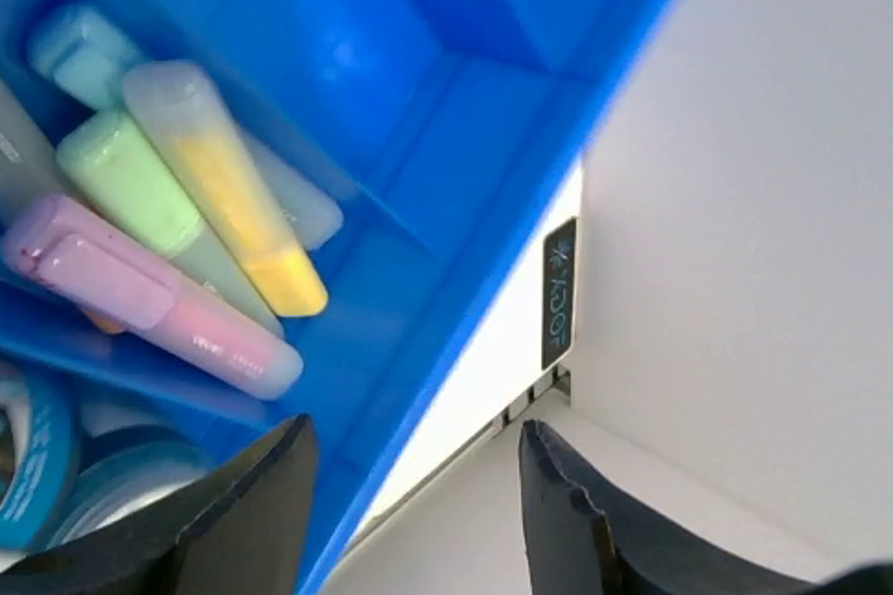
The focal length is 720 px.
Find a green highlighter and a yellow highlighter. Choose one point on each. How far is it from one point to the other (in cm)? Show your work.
Green highlighter: at (107, 155), depth ≈ 18.9 cm
Yellow highlighter: at (173, 100), depth ≈ 18.7 cm
Gap across the image ≈ 2.3 cm
Depth gap = 18.9 - 18.7 = 0.2 cm
Distance = √(gap across the image² + depth gap²) = √(2.3² + 0.2²) = 2.3 cm
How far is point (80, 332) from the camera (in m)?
0.203
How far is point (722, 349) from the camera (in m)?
0.434
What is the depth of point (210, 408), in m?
0.218
